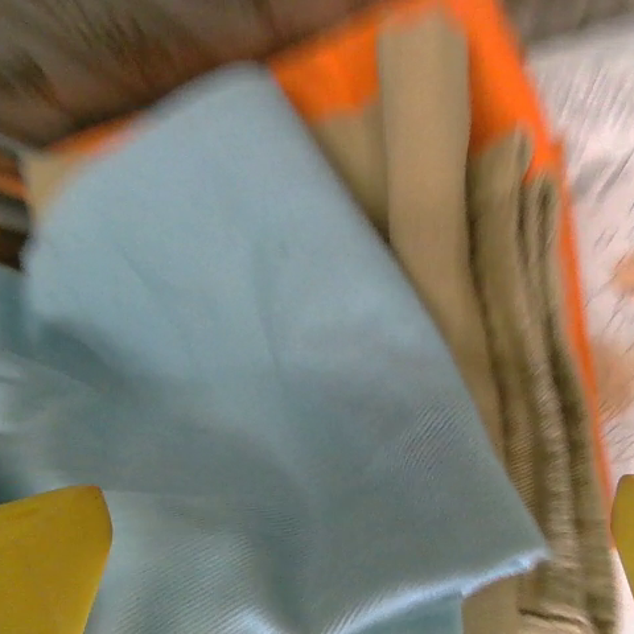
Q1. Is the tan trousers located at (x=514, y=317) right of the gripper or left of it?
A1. To line up with the tan trousers located at (x=514, y=317), the gripper must shift right.

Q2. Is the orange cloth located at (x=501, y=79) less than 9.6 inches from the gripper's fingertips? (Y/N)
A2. Y

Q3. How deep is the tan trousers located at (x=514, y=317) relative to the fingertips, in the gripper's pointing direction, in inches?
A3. The forward offset of the tan trousers located at (x=514, y=317) from the gripper's fingertips along the tool axis is 3.4 inches.

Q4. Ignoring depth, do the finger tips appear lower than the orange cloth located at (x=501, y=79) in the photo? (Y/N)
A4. Y.

